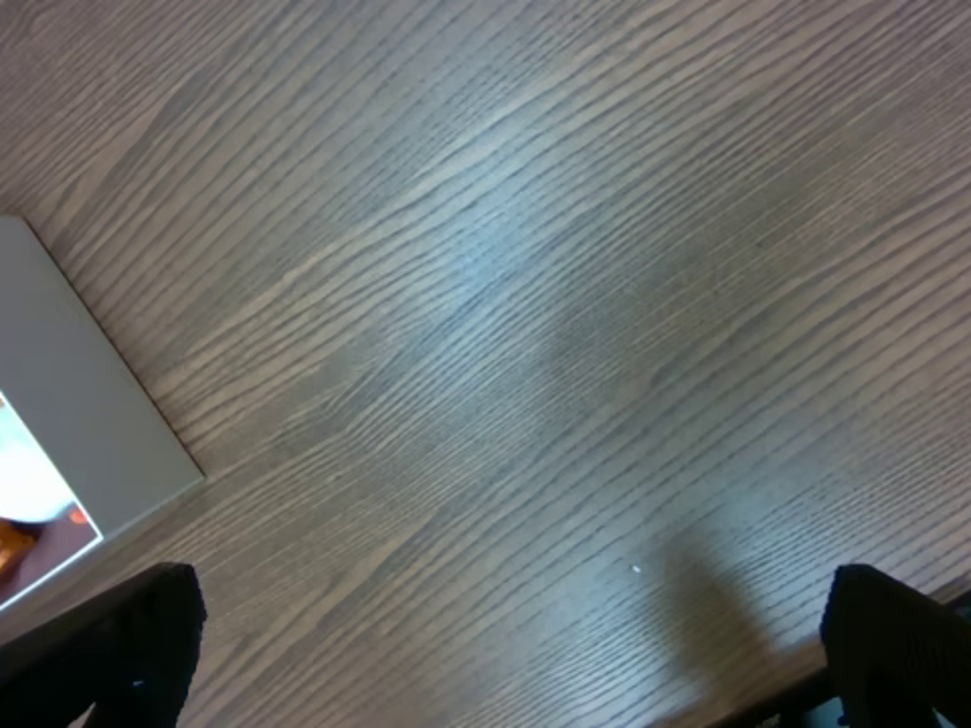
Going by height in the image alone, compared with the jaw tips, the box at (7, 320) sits higher.
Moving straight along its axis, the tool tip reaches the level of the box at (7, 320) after 24 centimeters.
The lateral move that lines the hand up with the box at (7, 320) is 25 centimeters to the left.
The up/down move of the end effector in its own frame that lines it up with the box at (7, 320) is 5 centimeters down.
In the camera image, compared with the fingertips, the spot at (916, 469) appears higher.
